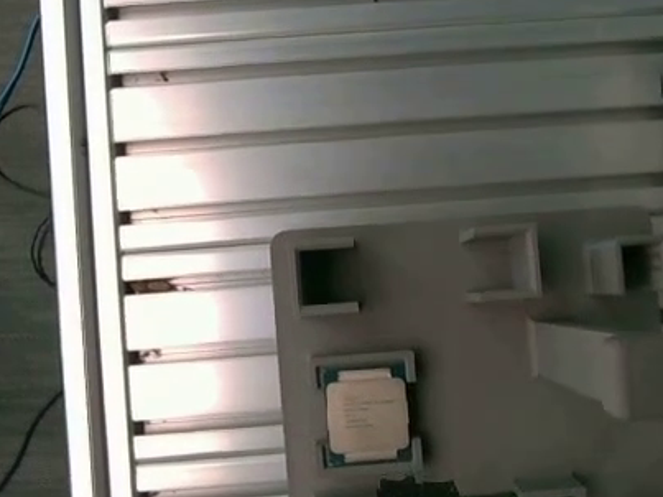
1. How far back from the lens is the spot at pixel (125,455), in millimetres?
371 millimetres
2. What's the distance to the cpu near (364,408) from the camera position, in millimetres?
345 millimetres
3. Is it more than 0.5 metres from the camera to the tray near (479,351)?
No
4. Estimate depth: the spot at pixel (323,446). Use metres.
0.349 metres
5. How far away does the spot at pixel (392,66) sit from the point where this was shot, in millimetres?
377 millimetres
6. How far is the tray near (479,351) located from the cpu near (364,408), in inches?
2.8 inches
